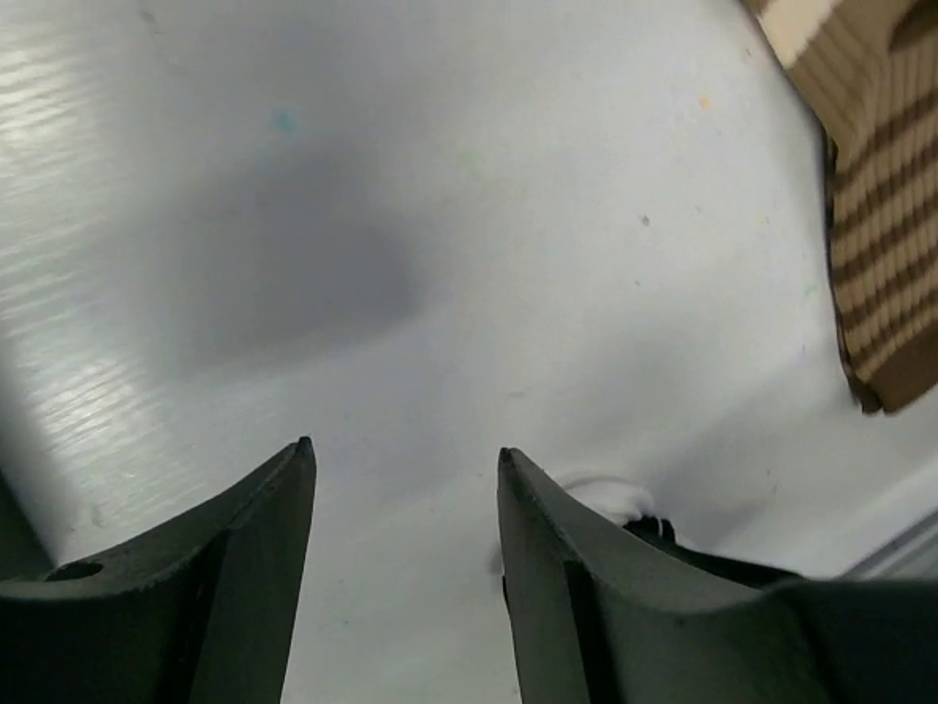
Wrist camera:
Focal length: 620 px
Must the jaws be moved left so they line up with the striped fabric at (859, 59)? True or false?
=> false
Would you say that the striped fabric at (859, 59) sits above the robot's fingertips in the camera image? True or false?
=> true
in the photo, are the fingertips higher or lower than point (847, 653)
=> higher
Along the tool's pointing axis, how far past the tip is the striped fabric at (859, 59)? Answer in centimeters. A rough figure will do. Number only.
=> 15
